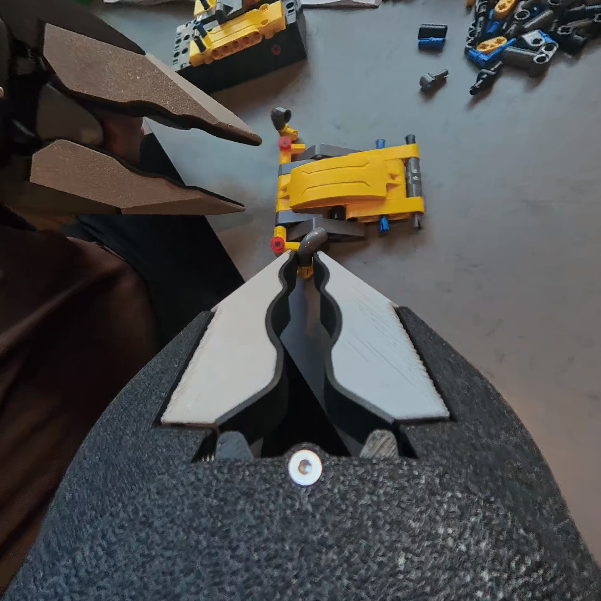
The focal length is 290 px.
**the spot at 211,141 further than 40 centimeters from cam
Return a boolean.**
False

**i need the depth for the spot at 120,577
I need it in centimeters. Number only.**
4.3

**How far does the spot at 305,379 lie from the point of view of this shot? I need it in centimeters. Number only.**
14.8

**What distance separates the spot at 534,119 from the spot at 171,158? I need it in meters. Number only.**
0.242

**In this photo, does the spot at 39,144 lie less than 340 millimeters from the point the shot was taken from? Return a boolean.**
True

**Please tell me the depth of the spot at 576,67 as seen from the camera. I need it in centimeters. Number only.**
14.2

